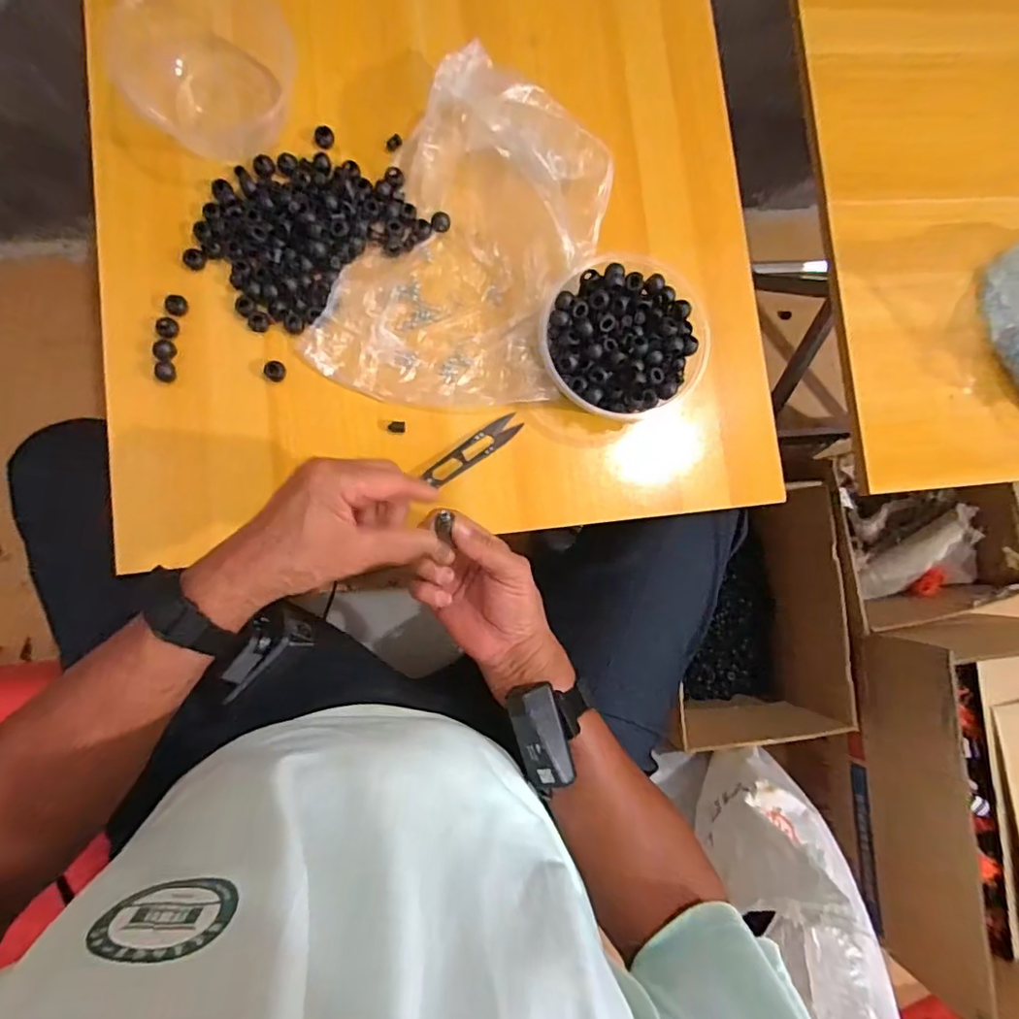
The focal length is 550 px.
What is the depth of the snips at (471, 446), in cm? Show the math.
Endpoints: (426, 483), (515, 420)
Real span ~ 9.9 cm
Span in pixels = sqrt((515 - 426)**2 + (483 - 420)**2) = 109 px
Depth = focal length * real span / span in pixels = 550 * 9.9 / 109 = 50.0 cm
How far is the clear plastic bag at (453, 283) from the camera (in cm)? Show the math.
Endpoints: (537, 85), (377, 398)
Real span ~ 31.0 cm
Span in pixels = sqrt((537 - 377)**2 + (398 - 85)**2) = 352 px
Depth = focal length * real span / span in pixels = 550 * 31.0 / 352 = 48.4 cm
